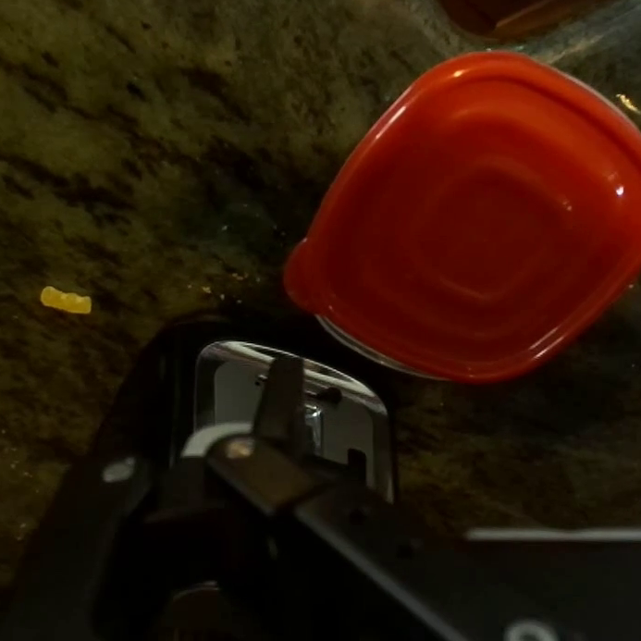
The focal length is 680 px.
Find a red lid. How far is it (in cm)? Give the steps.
Position in the image: (487, 228)
Edge pixels: (404, 364), (575, 81)
Span in pixels = √((575 − 404)² + (364 − 81)²) = 331 px
Physical span ≈ 15.6 cm
Distance from the camera = focal length × physical span ÷ span in pixels = 680 × 15.6 ÷ 331 = 32.0 cm
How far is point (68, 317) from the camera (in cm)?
43.4
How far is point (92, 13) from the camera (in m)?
0.331
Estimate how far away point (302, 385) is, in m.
0.148
